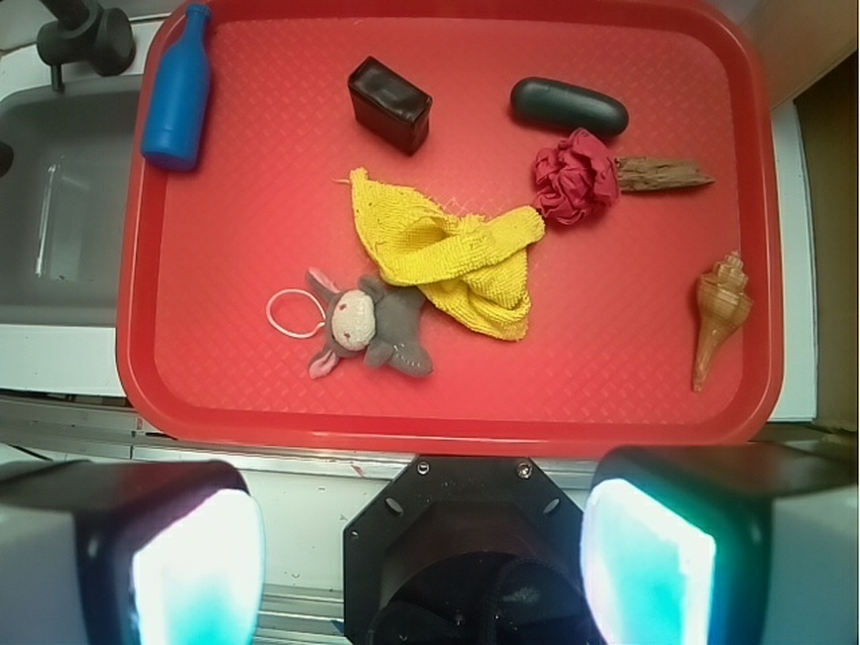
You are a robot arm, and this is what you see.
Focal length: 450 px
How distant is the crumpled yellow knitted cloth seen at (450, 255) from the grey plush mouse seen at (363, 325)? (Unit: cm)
6.2 centimetres.
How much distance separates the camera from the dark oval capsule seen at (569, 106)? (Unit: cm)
27.4 centimetres.
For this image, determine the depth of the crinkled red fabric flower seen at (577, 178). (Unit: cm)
25.5 centimetres.
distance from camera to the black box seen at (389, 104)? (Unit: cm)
25.3 centimetres.
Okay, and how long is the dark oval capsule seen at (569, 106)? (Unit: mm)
76 millimetres.
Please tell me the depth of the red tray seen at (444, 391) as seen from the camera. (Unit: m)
0.285 metres.
